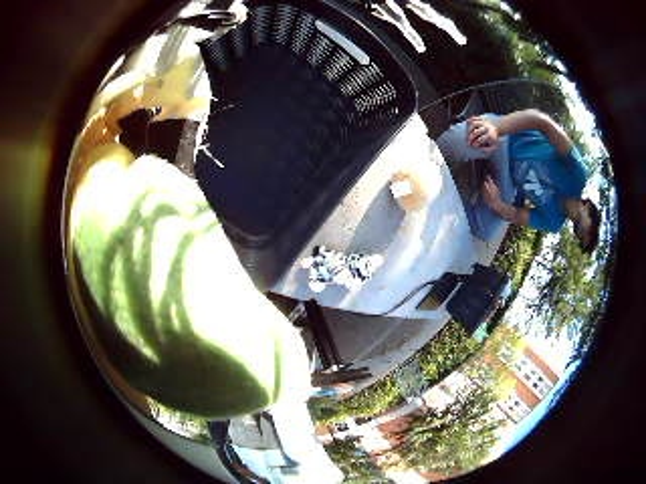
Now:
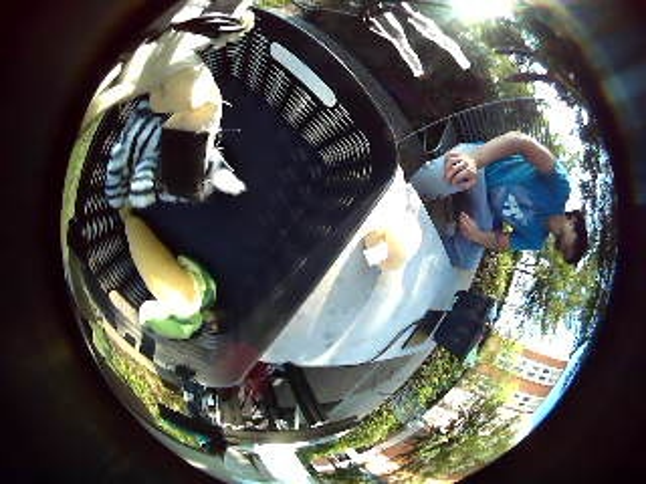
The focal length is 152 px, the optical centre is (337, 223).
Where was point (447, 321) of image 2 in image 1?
[461, 292]
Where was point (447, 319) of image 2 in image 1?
[461, 290]
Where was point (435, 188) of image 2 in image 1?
[458, 151]
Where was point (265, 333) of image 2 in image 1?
[311, 225]
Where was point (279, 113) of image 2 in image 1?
[320, 71]
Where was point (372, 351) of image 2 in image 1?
[388, 304]
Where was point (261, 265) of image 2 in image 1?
[303, 191]
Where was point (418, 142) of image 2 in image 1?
[444, 108]
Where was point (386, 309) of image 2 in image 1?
[406, 258]
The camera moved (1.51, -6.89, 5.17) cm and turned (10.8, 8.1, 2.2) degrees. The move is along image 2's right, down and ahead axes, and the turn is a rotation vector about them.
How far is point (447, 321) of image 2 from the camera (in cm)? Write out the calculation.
In image 1: (461, 292)
Lens distortion: too large to triangulate
Depth by eye ≈ 82.2 cm
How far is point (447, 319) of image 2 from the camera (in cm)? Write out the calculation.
In image 1: (461, 290)
Lens distortion: too large to triangulate
Depth by eye ≈ 83.3 cm
